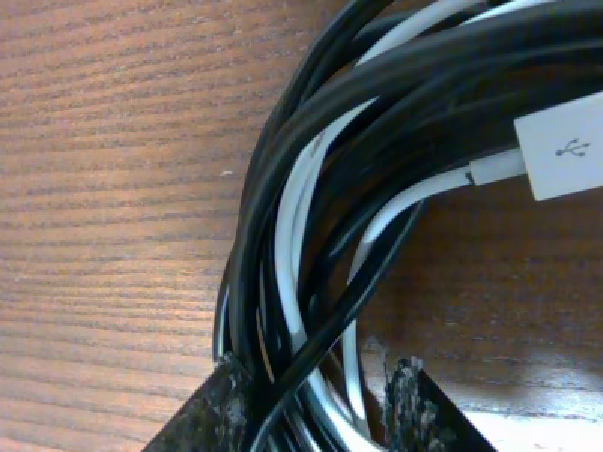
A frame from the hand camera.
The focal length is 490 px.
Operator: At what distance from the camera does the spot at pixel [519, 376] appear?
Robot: 95 mm
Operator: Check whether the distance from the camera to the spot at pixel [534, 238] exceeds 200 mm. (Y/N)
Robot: N
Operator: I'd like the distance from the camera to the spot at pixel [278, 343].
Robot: 101 mm
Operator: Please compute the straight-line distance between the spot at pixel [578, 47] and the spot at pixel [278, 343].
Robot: 74 mm
